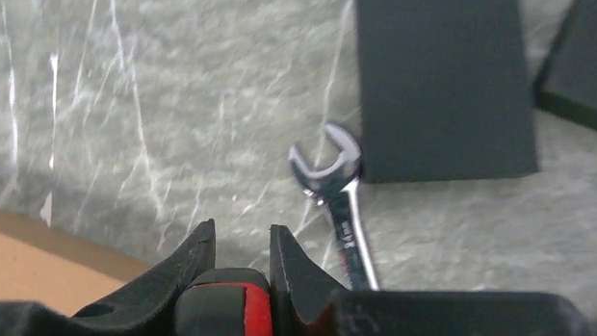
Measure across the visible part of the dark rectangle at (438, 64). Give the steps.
True size ~ 9.8 cm
Edges: (359, 68), (524, 60)
Size in pixels = sqrt((524 - 359)**2 + (68 - 60)**2) = 165 px
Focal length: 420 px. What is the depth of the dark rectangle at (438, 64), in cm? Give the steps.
Depth = focal length * true size / size in pixels = 420 * 9.8 / 165 = 24.9 cm
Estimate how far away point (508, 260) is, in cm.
26.0
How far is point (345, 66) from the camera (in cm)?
29.4
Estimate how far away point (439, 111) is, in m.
0.26
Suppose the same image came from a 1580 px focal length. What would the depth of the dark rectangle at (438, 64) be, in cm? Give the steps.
Depth = focal length * true size / size in pixels = 1580 * 9.8 / 165 = 93.8 cm
